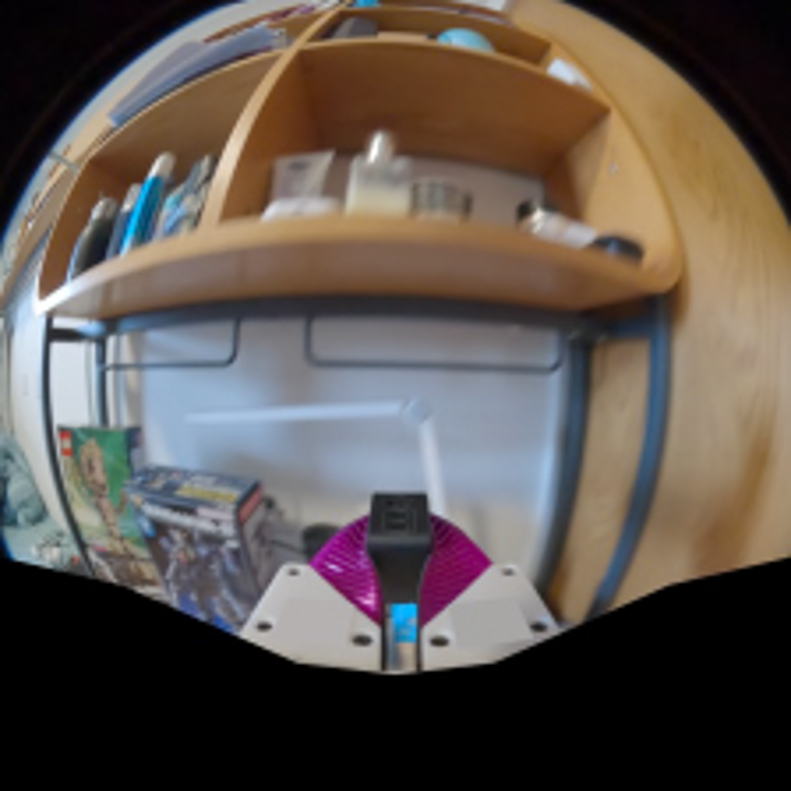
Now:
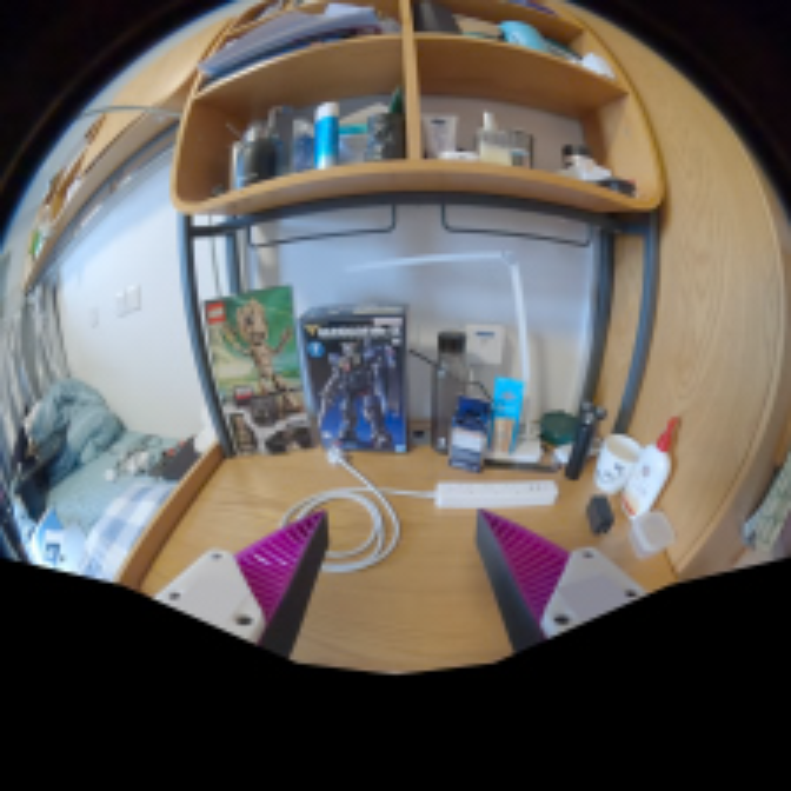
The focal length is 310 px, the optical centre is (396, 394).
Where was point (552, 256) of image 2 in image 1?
[498, 389]
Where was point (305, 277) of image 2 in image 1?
[163, 418]
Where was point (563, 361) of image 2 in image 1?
[513, 534]
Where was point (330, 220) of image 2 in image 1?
[193, 340]
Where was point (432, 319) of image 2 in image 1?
[317, 491]
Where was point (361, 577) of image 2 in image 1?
out of view
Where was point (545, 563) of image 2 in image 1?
on the gripper
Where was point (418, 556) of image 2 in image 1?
out of view
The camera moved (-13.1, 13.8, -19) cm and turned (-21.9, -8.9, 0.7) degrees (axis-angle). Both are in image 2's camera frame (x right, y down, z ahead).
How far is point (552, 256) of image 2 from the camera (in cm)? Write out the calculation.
In image 1: (498, 389)
Lens distortion: too large to triangulate
Depth by eye ≈ 59.2 cm
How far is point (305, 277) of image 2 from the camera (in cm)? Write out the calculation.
In image 1: (163, 418)
Lens distortion: too large to triangulate
Depth by eye ≈ 67.2 cm
